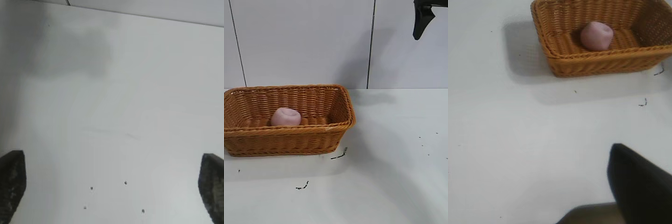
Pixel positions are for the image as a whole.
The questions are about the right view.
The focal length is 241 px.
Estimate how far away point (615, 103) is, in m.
0.41
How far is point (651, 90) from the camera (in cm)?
42.9
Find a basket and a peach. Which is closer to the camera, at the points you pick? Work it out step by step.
Basket: pixel (601, 56), depth: about 36.6 cm
Peach: pixel (596, 35), depth: about 45.0 cm
Compare the depths: 36.6 < 45.0
Answer: basket
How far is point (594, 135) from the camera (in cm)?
37.1
